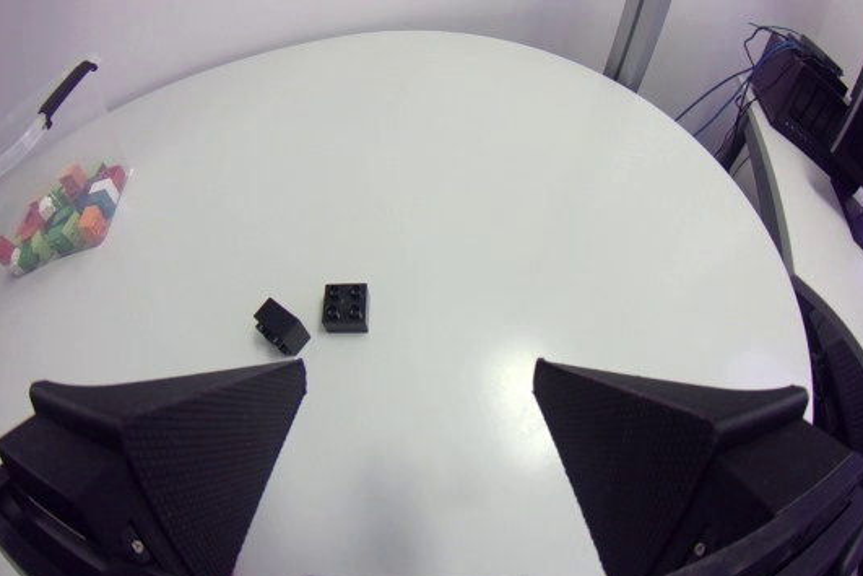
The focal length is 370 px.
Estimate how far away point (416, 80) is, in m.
0.45
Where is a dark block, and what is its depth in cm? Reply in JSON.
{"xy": [346, 298], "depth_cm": 26.1}
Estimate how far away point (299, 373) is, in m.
0.11
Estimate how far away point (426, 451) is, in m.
0.22
